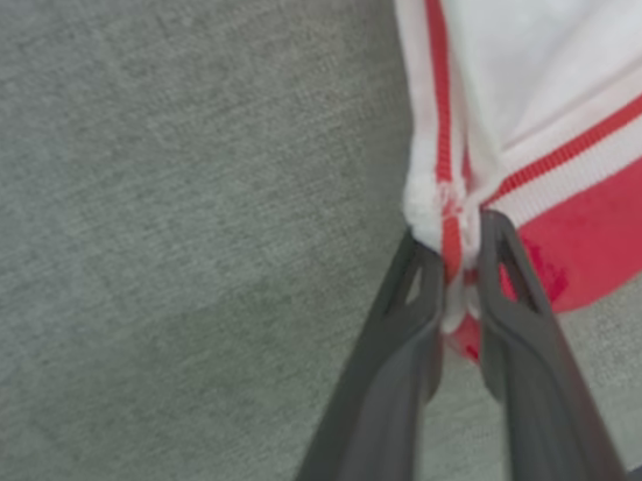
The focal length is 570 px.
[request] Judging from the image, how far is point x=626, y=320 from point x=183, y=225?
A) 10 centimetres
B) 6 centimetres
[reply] A) 10 centimetres
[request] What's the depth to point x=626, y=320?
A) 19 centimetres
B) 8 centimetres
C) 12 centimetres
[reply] C) 12 centimetres
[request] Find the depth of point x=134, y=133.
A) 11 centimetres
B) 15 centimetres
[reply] A) 11 centimetres
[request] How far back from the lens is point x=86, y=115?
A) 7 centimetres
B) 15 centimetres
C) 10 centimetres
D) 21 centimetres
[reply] C) 10 centimetres
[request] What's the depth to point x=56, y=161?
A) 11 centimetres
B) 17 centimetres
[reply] A) 11 centimetres
